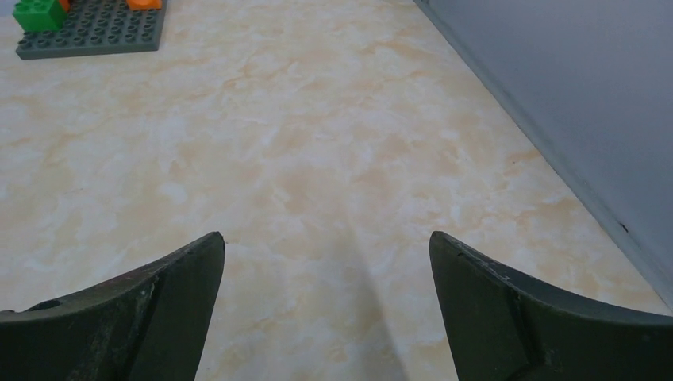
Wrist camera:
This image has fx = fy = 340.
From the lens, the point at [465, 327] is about 0.111 metres away.
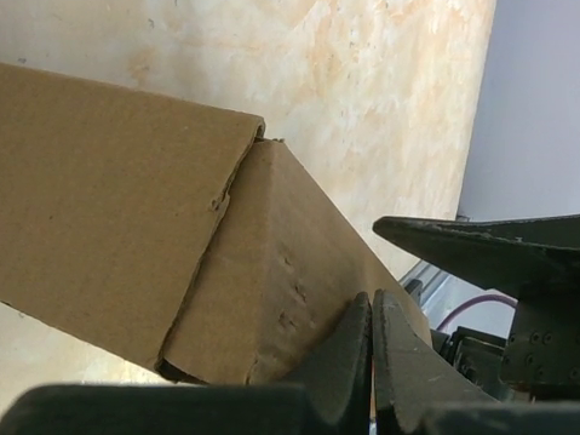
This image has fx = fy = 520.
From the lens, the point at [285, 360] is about 0.100 metres away.
